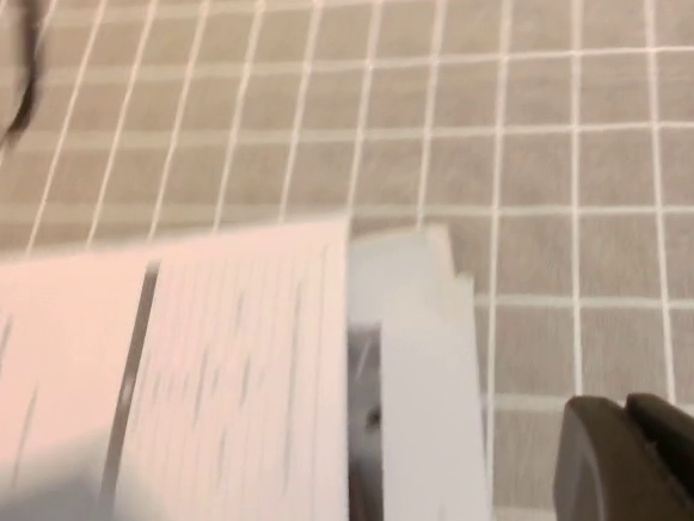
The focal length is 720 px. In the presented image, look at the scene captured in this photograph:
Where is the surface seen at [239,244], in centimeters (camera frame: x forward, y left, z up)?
(43.5, 6.5, 1.0)

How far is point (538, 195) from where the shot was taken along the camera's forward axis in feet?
1.371

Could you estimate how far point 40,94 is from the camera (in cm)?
52.8

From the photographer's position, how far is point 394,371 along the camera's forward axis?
380 mm

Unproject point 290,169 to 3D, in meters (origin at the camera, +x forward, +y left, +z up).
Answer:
(0.459, 0.036, 0.058)

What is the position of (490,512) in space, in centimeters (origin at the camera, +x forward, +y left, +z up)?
(35.0, -6.9, -12.1)

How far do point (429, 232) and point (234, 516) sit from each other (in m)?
0.189

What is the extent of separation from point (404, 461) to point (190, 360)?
12.6 centimetres

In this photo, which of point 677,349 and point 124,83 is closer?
point 677,349

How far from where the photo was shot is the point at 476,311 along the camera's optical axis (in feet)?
1.299

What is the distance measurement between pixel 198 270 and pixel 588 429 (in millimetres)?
349

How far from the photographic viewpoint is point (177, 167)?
476 millimetres

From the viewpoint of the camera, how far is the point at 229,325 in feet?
1.309

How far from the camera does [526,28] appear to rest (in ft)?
1.547

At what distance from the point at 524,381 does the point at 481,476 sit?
2.11 inches

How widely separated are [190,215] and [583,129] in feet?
0.804

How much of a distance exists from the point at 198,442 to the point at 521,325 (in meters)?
0.179

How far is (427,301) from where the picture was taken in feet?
1.290

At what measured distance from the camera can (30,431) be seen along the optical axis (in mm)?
384
